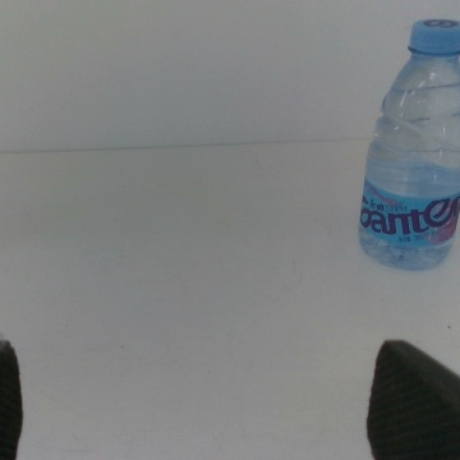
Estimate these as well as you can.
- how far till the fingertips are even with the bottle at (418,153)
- 263 mm
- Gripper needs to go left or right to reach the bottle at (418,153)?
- Right
